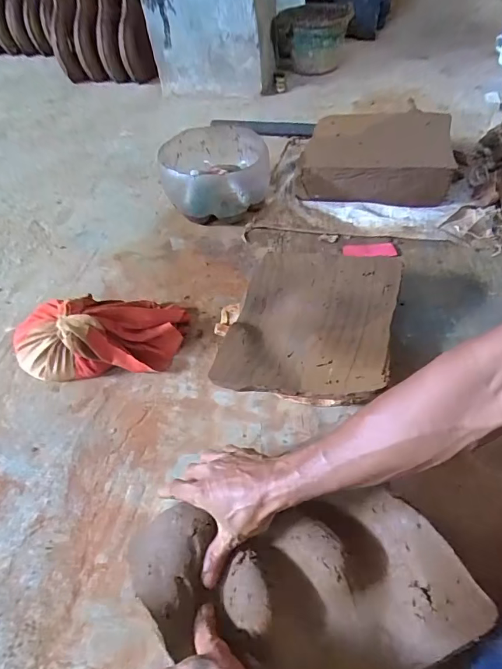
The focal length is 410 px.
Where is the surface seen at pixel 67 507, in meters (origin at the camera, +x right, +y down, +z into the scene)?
(-0.250, 0.237, 0.560)

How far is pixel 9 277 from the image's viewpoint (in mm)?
881

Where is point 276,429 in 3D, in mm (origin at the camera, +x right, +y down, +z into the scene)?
(39, 143, 602)

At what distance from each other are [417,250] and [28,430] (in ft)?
2.53

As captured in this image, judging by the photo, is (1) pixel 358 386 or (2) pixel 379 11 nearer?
(1) pixel 358 386

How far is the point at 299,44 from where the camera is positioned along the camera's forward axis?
143.4cm

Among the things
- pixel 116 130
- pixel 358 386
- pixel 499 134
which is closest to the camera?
pixel 358 386

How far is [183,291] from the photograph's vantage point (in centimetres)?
81.4

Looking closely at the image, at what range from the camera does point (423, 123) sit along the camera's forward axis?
37.76 inches

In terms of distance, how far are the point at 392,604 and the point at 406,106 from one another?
4.628 ft

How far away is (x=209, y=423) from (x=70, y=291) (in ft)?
1.33

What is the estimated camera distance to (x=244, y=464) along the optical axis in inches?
18.08

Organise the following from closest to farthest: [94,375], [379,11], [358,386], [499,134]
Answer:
[358,386] → [94,375] → [499,134] → [379,11]

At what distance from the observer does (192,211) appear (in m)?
0.92

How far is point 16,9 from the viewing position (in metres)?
1.82

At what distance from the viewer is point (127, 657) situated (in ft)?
1.45

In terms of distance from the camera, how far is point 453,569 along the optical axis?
1.268 feet

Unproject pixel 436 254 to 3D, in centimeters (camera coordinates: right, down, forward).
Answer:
(37.2, -15.8, 80.7)

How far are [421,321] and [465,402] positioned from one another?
1.301 feet

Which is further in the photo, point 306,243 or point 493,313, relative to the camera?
point 306,243

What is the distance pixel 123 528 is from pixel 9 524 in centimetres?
15.4

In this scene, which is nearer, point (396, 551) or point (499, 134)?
point (396, 551)

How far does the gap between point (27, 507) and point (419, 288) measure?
2.360ft
